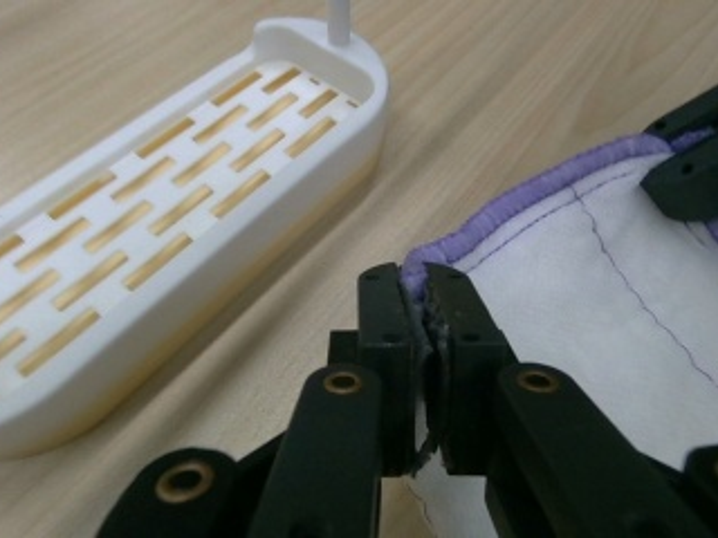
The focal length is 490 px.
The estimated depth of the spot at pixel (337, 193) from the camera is 16 cm.
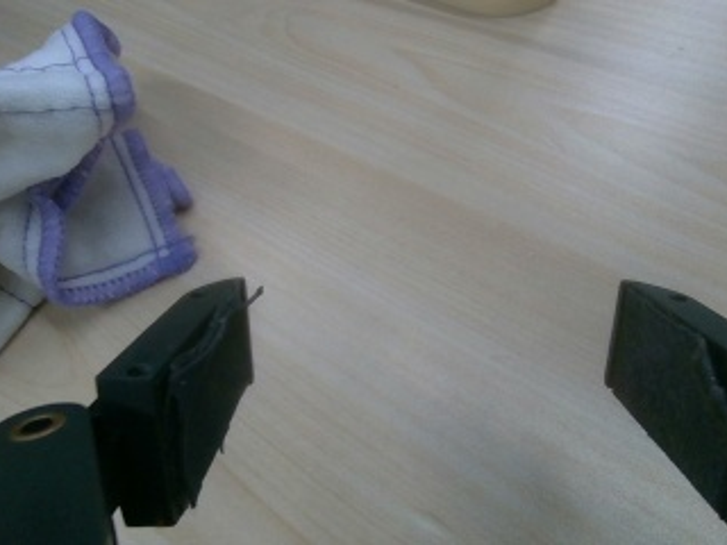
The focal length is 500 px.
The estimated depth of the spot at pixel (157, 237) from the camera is 18 cm.
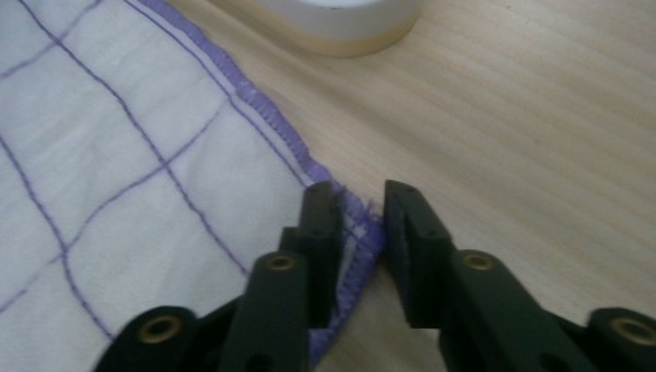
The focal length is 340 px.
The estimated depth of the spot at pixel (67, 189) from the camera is 13 cm.
